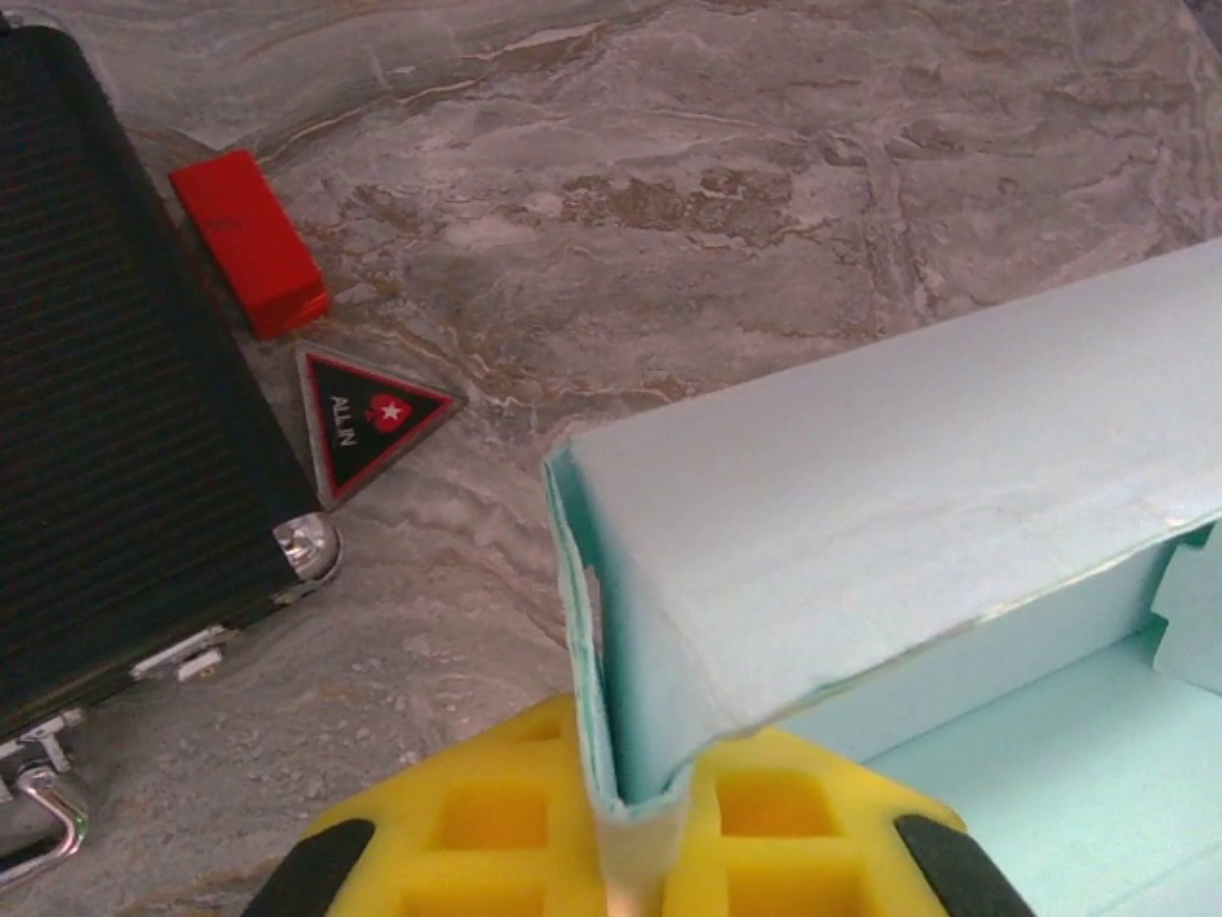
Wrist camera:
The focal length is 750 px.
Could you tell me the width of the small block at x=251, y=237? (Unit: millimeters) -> 31 millimeters
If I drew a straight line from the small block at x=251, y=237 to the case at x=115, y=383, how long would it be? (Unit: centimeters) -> 8.3 centimeters
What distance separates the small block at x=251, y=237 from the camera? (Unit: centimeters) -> 27.0 centimeters
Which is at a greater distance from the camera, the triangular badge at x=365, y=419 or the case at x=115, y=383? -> the triangular badge
